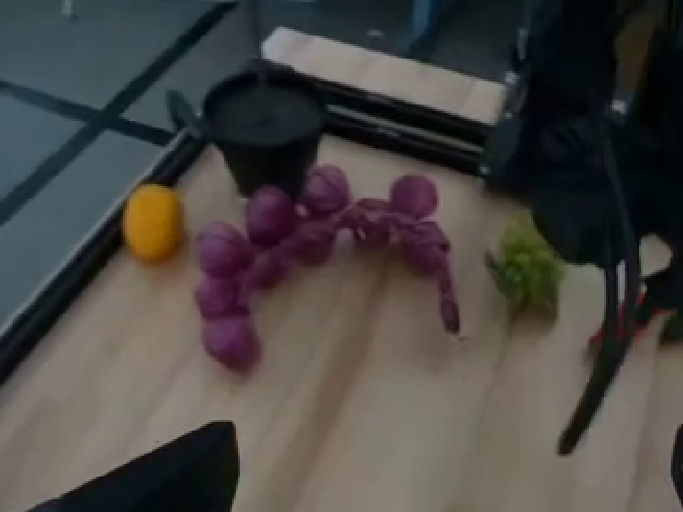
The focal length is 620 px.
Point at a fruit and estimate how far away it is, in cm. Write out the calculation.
Position in the image: (156, 206)
Opposite edges: (153, 185), (153, 259)
Apparent span = 259 − 185 = 74 px
Real span ≈ 7.2 cm
Depth = focal length × real span / apparent span = 620 × 7.2 / 74 = 60.3 cm
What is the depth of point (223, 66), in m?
2.265
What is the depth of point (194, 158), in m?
0.694
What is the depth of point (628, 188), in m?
0.356
